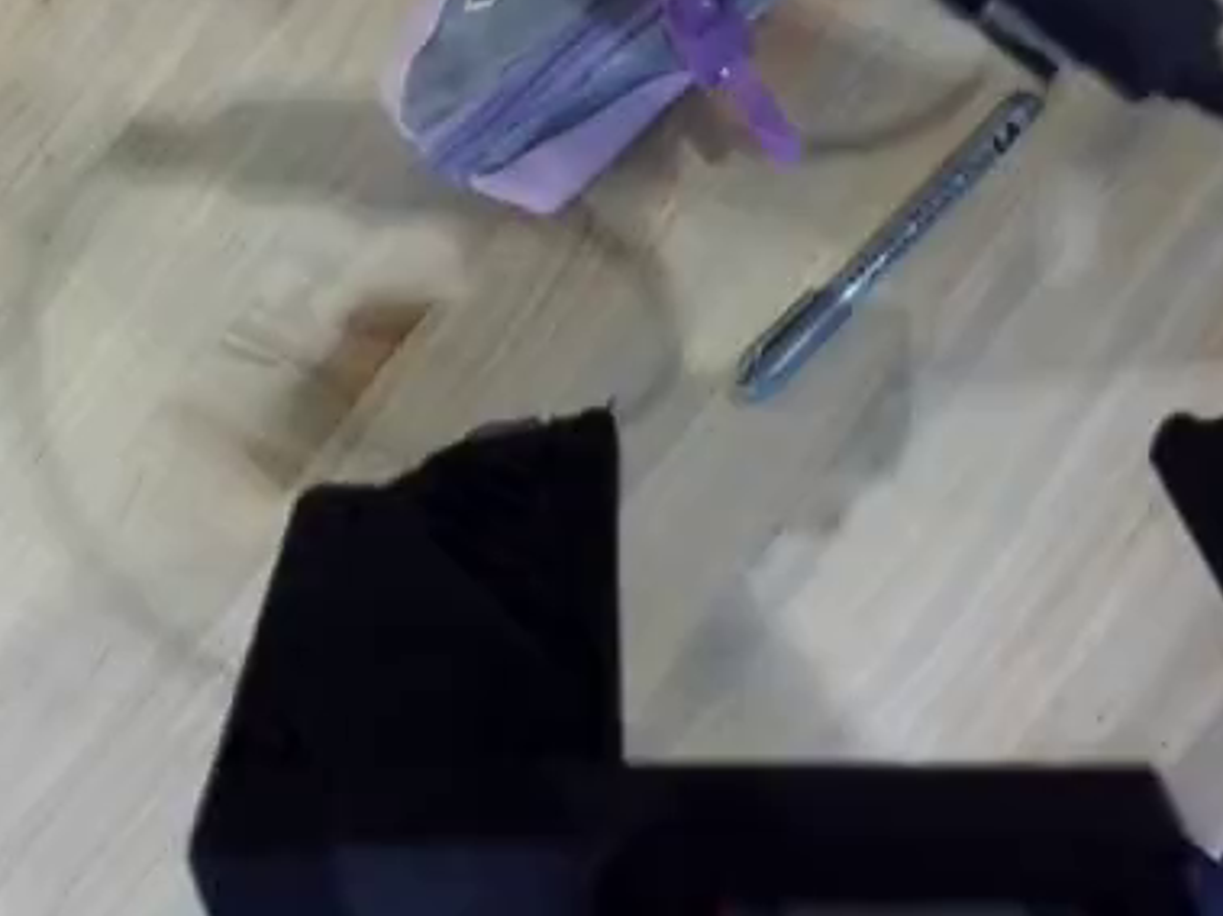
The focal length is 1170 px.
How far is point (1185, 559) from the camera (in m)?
0.433
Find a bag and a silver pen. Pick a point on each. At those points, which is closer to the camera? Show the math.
Bag: pixel (566, 1), depth ≈ 29.4 cm
Silver pen: pixel (895, 246), depth ≈ 39.6 cm
Depths: 29.4 < 39.6
Answer: bag
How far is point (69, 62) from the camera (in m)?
0.353
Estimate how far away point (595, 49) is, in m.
0.292
